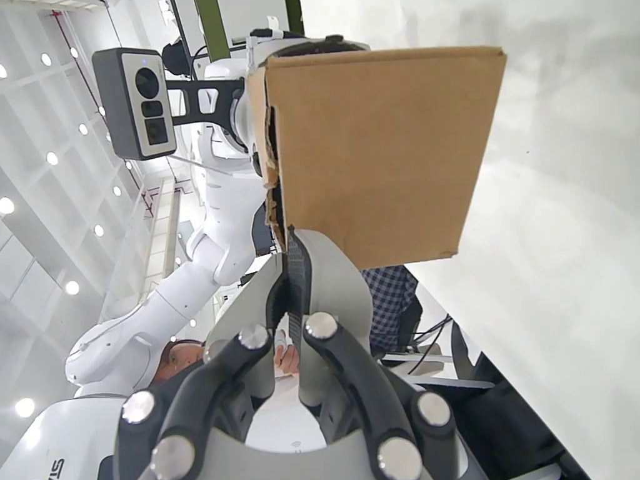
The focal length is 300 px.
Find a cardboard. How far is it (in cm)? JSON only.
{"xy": [372, 142], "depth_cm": 10.7}
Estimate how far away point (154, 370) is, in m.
0.535
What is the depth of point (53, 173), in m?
4.485
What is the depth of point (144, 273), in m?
5.834
